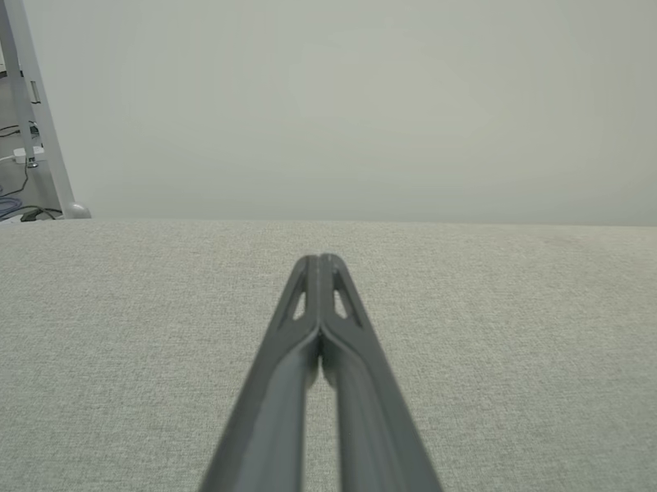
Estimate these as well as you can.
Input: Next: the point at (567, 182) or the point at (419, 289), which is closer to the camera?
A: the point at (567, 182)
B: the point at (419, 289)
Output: B: the point at (419, 289)
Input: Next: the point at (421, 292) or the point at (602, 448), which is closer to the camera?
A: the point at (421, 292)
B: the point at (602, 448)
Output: B: the point at (602, 448)
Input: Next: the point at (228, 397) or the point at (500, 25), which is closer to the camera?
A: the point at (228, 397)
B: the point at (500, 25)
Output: A: the point at (228, 397)
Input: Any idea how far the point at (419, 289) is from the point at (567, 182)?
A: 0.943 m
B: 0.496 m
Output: B: 0.496 m
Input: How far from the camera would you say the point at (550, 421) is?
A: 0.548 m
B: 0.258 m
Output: B: 0.258 m
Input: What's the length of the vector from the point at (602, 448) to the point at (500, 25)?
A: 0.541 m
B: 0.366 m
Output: A: 0.541 m
